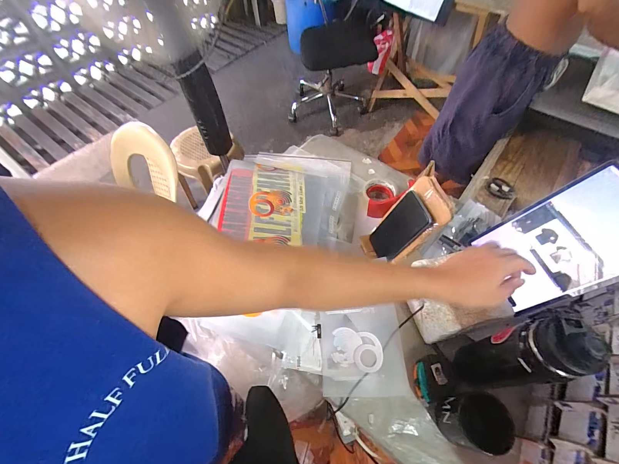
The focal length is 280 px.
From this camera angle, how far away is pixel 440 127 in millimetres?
1061

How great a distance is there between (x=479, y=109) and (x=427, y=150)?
258 mm

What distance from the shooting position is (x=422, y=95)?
2.194 meters

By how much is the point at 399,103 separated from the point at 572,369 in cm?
244.5

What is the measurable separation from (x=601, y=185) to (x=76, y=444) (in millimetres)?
735

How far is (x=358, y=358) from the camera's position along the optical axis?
550 mm

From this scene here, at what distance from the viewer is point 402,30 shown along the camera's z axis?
212.5 centimetres

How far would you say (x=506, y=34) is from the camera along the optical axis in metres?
0.800

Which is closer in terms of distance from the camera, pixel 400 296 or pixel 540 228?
pixel 400 296

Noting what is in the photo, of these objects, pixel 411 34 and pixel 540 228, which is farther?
pixel 411 34

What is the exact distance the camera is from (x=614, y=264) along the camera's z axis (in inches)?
20.68

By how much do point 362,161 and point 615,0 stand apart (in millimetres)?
619

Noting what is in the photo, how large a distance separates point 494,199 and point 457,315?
0.498 meters

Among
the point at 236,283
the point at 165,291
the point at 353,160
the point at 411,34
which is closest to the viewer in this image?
the point at 165,291

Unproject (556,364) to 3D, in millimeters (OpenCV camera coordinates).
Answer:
(308, 166, 346)

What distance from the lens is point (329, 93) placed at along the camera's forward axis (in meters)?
2.369

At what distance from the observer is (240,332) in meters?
0.569

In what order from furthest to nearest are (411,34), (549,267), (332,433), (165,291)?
1. (411,34)
2. (332,433)
3. (549,267)
4. (165,291)

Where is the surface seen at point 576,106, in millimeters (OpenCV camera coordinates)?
(848, -399, 879)

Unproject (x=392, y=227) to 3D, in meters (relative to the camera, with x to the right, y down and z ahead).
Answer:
(0.178, -0.010, 0.595)

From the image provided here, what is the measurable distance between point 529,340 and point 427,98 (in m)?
2.280

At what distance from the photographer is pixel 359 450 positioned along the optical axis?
44.94 inches
